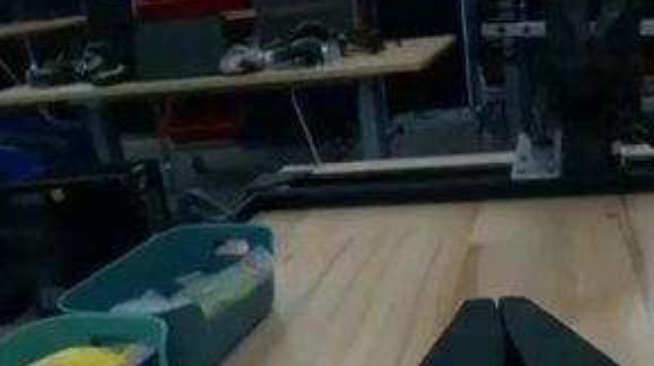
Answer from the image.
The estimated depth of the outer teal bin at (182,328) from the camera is 18.3 inches.
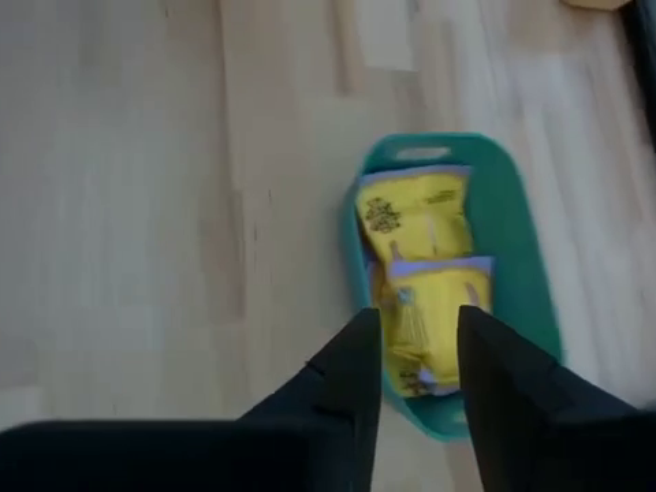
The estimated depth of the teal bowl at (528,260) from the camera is 9.9 inches.
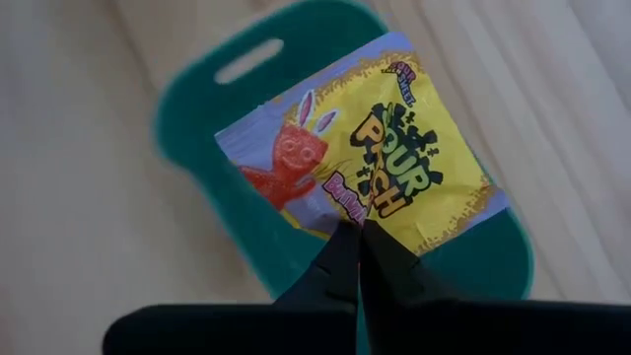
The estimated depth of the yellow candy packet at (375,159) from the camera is 4.0 inches.
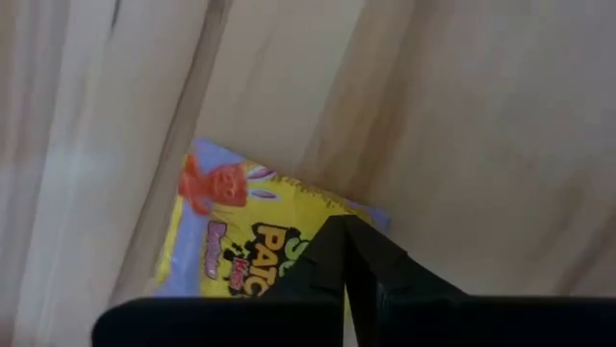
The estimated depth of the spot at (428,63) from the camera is 3.8 inches.
